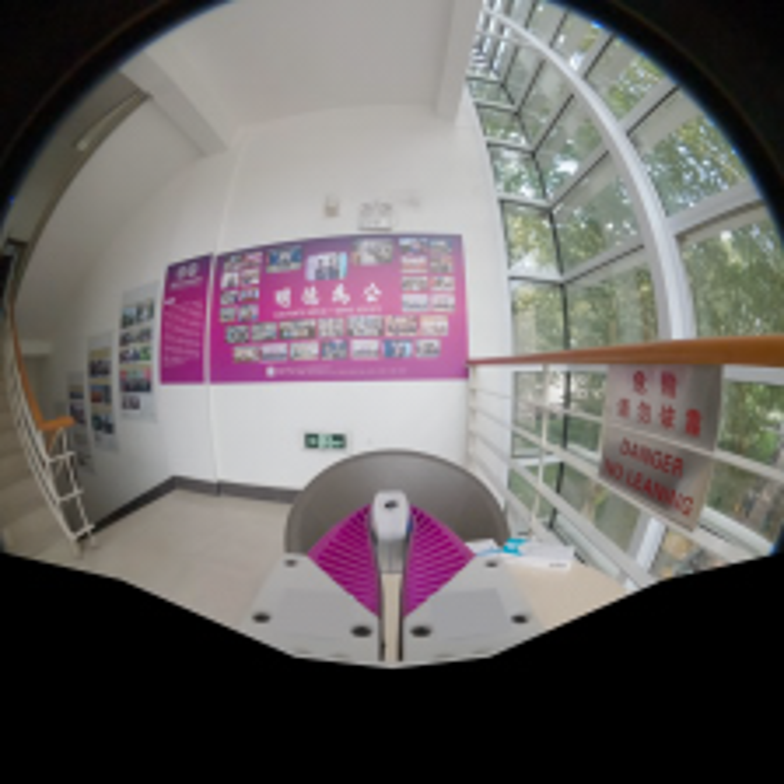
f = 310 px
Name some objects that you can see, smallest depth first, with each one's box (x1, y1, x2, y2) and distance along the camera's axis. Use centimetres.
- gray chair: [284, 452, 511, 553], 118.0 cm
- purple poster board: [161, 256, 214, 385], 228.8 cm
- purple poster board: [210, 234, 469, 382], 229.8 cm
- green exit sign: [304, 434, 346, 452], 240.7 cm

